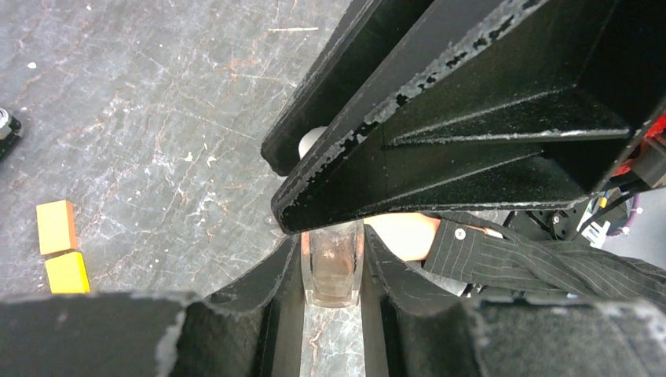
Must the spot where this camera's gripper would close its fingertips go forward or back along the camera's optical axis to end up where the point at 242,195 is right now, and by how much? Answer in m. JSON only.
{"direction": "forward", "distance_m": 0.239}

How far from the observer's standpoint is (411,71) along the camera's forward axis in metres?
0.060

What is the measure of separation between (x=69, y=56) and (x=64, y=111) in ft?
0.235

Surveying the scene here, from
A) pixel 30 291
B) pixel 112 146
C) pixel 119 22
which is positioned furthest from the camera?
pixel 119 22

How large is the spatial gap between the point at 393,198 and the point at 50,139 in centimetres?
42.7

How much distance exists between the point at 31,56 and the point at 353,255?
475 millimetres

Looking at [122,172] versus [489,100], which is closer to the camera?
[489,100]

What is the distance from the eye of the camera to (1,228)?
329mm

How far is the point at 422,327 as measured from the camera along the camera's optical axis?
4.6 cm

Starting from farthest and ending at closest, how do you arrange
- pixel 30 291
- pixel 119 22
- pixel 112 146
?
pixel 119 22 → pixel 112 146 → pixel 30 291

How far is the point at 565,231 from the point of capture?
45.7 centimetres

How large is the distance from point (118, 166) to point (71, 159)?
4.7cm

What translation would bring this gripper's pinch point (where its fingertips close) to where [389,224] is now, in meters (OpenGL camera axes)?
(0.057, -0.020, -0.223)

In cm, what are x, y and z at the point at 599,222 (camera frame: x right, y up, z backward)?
(37.6, -4.8, -48.3)

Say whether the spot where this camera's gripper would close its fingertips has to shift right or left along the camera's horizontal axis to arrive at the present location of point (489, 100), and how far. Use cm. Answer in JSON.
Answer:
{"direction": "right", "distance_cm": 3.4}

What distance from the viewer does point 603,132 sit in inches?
2.68

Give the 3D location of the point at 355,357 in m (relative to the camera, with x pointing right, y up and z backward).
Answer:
(0.018, -0.181, -0.364)

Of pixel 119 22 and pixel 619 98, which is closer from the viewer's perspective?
pixel 619 98

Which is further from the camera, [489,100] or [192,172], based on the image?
[192,172]

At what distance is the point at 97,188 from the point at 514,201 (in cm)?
40.5

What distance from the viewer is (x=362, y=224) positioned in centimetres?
12.2

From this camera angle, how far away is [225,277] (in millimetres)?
359

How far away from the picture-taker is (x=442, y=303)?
70 millimetres

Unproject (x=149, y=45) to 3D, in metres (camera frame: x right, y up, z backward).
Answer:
(-0.234, 0.179, -0.417)

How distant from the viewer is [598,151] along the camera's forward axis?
76 mm

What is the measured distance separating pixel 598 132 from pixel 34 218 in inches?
17.70

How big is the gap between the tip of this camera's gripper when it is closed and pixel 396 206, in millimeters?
64
